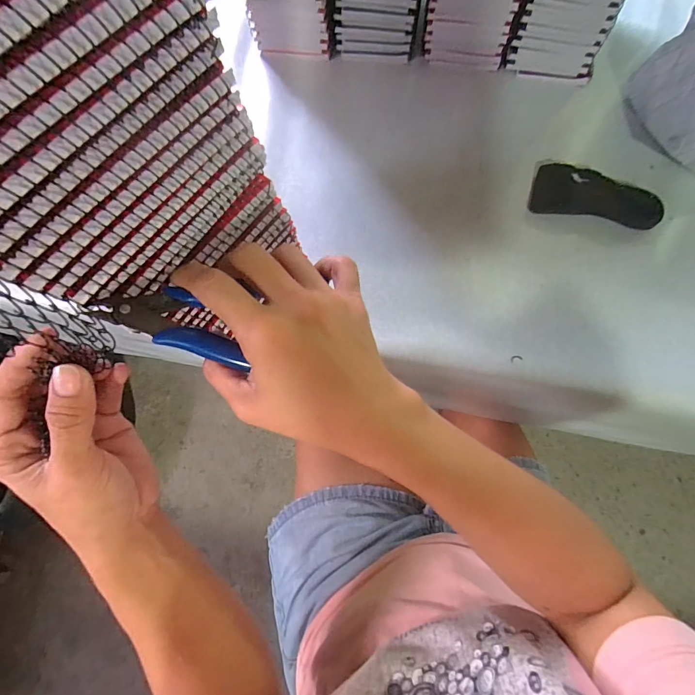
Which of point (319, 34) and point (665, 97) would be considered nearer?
point (665, 97)

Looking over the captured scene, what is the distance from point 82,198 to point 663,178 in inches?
19.99

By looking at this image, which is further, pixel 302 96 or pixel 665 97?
pixel 302 96

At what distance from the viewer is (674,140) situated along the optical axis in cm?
34.4

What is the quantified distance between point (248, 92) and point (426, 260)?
0.32 m

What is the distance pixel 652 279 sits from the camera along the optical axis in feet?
1.13

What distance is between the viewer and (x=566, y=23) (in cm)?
38.3

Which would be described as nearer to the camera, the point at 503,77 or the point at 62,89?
the point at 62,89

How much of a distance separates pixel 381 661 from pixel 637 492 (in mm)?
1107

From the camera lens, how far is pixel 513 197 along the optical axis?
1.273ft

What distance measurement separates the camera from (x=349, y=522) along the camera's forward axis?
0.43 metres

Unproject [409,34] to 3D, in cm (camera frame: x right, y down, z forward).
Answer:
(6.9, -35.0, 42.0)

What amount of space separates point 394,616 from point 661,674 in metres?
0.21

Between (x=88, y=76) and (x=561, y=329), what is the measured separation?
369 millimetres

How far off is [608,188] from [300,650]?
56.4cm

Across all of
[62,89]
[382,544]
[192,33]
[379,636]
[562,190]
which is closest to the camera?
[62,89]

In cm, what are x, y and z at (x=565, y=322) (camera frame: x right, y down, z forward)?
(20.3, -2.4, 35.0)

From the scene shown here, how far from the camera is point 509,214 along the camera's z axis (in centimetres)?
38.5

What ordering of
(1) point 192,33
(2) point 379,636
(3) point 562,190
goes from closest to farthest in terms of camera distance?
1. (1) point 192,33
2. (2) point 379,636
3. (3) point 562,190

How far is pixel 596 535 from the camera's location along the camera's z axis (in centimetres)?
23.1

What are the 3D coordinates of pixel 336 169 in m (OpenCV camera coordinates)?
(-0.012, -0.190, 0.403)

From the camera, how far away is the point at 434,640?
0.27 metres

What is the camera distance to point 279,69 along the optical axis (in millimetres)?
444
